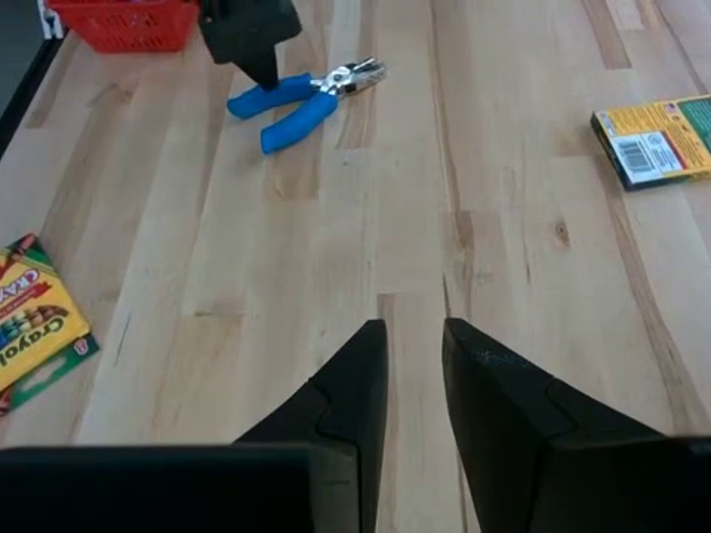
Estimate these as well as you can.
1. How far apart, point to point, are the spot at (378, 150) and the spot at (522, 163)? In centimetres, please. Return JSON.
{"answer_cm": 11.2}
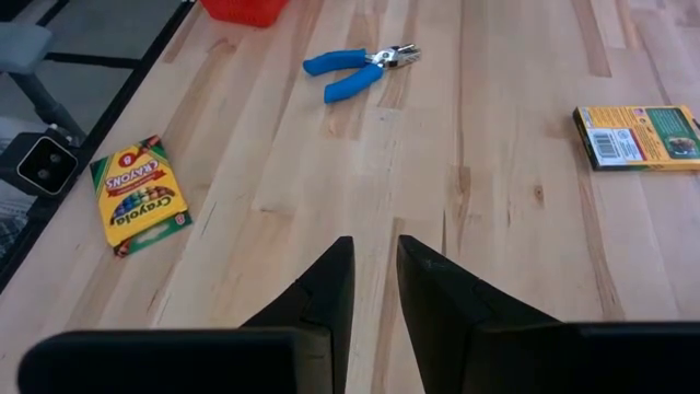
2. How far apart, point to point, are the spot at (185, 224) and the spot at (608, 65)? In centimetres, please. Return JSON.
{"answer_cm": 49.1}
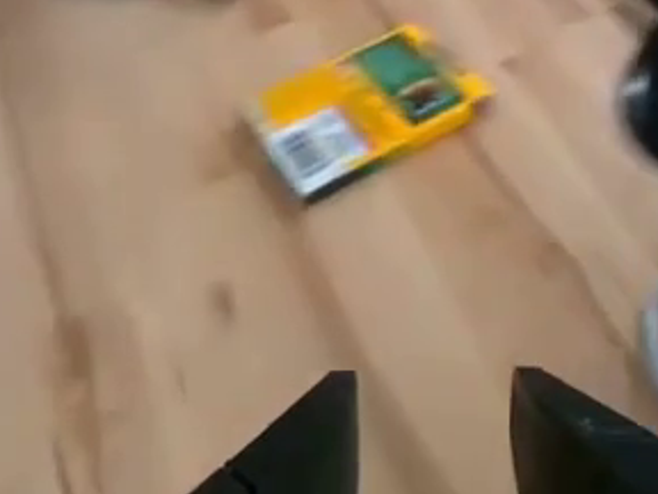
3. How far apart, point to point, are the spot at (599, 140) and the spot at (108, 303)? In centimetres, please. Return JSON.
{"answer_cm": 25.0}
